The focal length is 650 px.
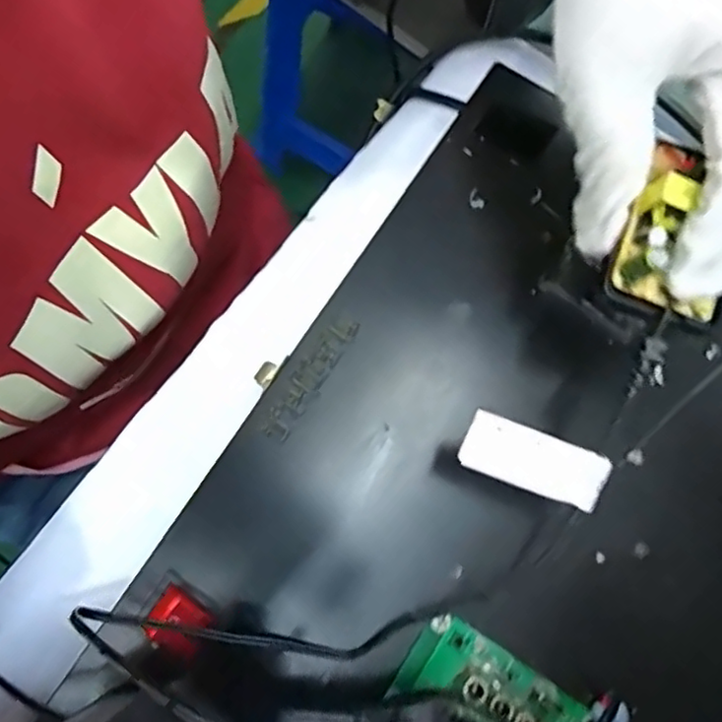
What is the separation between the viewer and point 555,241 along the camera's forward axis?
28.2 centimetres

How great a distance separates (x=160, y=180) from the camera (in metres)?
0.268

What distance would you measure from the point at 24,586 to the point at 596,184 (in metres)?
0.292

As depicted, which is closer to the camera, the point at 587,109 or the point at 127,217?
the point at 587,109

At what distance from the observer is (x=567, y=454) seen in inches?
8.81

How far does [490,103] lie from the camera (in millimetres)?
298

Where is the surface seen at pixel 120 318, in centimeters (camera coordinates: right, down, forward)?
(-11.2, -2.0, 29.2)

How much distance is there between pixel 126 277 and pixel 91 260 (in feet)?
0.066

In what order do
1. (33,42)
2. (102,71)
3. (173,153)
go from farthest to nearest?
(173,153) → (102,71) → (33,42)

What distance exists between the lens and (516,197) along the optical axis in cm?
28.7

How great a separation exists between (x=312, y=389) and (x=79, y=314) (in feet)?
0.355

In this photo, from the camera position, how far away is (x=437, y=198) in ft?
0.951

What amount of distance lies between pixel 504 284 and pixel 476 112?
0.255 ft

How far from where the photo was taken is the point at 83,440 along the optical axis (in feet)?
1.229

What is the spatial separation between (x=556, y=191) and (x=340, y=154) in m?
0.785

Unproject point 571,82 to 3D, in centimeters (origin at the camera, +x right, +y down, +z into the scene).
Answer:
(6.8, -9.1, 22.2)

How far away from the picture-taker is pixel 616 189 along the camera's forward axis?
0.223m

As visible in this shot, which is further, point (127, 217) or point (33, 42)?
point (127, 217)

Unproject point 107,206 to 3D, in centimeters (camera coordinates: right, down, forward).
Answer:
(-10.6, -6.5, 26.4)

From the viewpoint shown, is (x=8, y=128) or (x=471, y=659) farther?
(x=471, y=659)

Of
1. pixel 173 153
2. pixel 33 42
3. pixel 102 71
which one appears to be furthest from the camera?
pixel 173 153

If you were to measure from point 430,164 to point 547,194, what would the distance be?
51 millimetres

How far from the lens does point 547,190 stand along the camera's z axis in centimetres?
28.8
